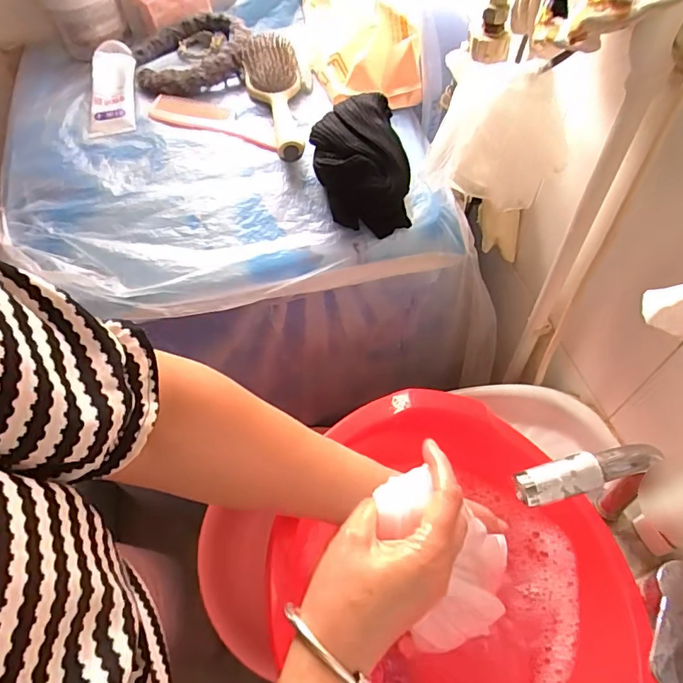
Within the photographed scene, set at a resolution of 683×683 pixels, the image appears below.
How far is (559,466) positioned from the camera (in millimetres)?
384

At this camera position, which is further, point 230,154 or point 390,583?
point 230,154

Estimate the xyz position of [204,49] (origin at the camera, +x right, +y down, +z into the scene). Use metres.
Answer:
(-0.192, -0.410, 0.698)

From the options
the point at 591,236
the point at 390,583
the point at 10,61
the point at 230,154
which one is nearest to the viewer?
the point at 390,583

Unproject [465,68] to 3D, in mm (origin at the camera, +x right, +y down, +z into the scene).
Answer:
(113, -249, 454)

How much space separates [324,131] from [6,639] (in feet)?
1.662

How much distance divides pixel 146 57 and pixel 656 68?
2.051 ft

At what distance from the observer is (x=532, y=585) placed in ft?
1.715

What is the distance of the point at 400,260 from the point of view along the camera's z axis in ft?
1.887

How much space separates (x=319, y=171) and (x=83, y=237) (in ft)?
0.896

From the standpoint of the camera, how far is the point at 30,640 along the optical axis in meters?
0.182

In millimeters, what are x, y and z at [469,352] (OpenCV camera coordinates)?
(187, 16, 726)

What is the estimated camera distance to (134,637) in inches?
9.00

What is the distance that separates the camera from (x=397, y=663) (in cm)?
49.7

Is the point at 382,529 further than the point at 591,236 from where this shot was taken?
No

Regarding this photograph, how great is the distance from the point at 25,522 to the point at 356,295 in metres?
0.446

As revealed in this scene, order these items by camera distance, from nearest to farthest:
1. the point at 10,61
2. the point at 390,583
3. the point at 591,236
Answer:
the point at 390,583 → the point at 591,236 → the point at 10,61

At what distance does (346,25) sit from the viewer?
0.724 m

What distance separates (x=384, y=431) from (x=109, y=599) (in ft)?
1.070

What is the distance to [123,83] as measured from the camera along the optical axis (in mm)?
649

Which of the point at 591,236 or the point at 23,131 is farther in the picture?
the point at 23,131

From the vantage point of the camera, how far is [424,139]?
624 millimetres

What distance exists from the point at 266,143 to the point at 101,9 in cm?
33.4
